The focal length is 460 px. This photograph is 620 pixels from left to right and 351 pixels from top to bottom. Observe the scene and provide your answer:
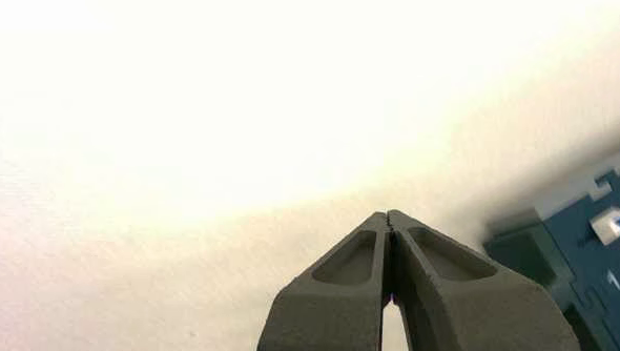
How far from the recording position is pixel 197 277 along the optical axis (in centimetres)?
33.2

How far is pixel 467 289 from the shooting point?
0.271ft

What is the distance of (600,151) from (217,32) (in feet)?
1.11

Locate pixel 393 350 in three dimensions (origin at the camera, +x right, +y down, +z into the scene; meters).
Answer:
(0.059, 0.123, 0.321)

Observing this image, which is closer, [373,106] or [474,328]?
[474,328]

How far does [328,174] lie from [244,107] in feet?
0.28

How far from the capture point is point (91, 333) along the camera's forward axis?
322 millimetres

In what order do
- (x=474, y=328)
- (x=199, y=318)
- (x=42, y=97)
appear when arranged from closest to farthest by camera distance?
(x=474, y=328) → (x=199, y=318) → (x=42, y=97)

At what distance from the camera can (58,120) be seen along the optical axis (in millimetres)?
362

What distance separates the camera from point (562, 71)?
1.254ft

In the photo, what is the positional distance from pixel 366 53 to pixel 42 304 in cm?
30.1

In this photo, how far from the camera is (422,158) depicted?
358mm

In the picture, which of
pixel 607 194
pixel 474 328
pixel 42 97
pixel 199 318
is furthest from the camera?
pixel 42 97

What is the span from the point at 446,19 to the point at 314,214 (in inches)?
8.38

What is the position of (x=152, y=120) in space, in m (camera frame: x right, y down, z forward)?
(-0.120, -0.043, 0.363)

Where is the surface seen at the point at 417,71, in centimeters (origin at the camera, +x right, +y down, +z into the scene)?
(9.2, -8.9, 37.9)

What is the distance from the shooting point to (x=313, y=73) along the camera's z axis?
1.234 feet

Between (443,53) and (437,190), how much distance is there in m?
0.12

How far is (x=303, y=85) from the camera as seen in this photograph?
37.3 centimetres

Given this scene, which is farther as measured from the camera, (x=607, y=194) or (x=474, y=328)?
(x=607, y=194)

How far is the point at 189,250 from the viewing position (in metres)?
0.34

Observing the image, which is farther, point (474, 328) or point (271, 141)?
point (271, 141)

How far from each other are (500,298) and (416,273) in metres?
0.03
